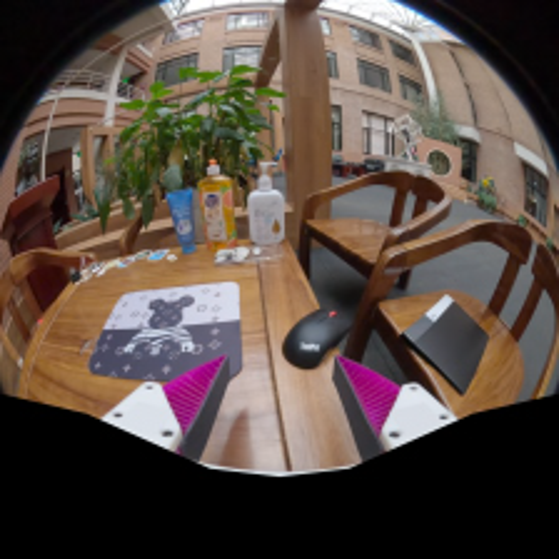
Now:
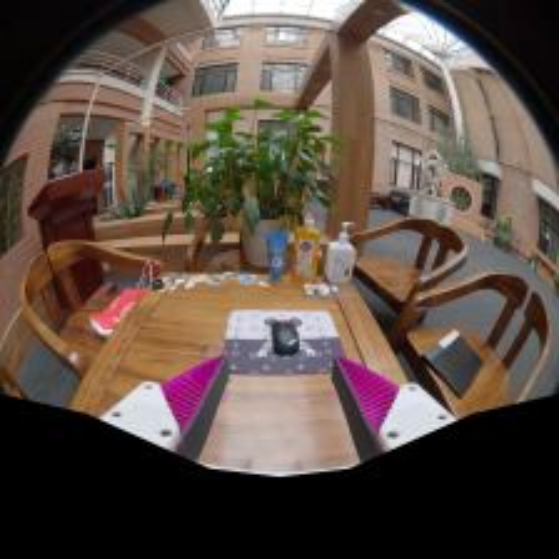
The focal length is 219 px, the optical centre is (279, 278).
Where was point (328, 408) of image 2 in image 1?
hidden
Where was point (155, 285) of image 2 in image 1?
[74, 278]
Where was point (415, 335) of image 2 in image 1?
[391, 306]
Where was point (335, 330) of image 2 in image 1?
[237, 310]
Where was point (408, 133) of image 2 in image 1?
[378, 102]
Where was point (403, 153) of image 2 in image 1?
[374, 122]
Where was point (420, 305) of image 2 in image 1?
[394, 265]
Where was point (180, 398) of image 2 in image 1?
on the gripper
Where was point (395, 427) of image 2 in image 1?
on the gripper
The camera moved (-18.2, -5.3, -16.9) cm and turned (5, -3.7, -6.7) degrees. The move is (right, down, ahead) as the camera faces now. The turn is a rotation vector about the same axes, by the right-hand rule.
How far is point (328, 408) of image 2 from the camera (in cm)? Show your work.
Match in image 1: hidden, so can't triangulate
Estimated depth ≈ 31.7 cm
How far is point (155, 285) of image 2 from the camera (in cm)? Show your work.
Match in image 1: (74, 278)
Lens distortion: too large to triangulate
Estimated depth ≈ 62.1 cm
